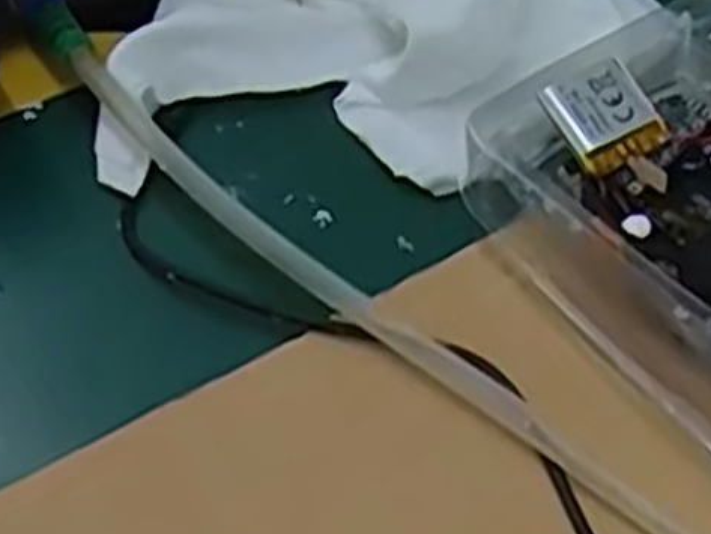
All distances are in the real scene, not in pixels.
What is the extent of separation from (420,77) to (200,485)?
122 millimetres

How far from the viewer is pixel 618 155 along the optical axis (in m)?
0.263

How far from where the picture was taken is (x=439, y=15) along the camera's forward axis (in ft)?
1.060

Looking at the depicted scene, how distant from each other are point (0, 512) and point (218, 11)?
0.161 m

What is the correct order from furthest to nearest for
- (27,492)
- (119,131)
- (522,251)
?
(119,131) → (522,251) → (27,492)

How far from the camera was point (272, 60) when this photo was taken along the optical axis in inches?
13.76

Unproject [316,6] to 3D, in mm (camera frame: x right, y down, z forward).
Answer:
(-12, -79, 362)

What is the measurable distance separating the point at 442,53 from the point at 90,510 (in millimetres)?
146

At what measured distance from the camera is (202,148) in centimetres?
33.3

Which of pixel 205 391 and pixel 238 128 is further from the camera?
pixel 238 128

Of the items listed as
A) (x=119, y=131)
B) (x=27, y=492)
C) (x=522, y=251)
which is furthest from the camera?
(x=119, y=131)

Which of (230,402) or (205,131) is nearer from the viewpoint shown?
(230,402)

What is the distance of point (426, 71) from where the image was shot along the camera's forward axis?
1.053ft

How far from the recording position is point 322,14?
36.2cm

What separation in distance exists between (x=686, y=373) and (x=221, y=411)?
0.101 metres

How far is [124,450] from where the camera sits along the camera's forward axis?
10.24 inches

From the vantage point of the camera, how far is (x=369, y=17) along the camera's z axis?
1.209ft

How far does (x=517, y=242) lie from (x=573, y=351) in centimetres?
3.2

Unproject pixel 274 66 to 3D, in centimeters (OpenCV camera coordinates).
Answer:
(-2.4, -5.8, 34.9)

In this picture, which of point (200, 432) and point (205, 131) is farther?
point (205, 131)

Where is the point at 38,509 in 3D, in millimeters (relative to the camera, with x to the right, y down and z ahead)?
(-66, 51, 256)

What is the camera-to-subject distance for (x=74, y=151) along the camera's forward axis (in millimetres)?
329
